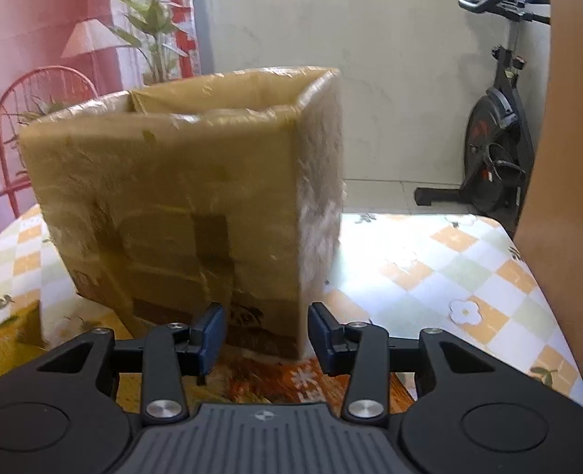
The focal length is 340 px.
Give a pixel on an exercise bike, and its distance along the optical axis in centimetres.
(x=493, y=149), 78.6 cm
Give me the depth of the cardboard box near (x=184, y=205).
21.6 cm
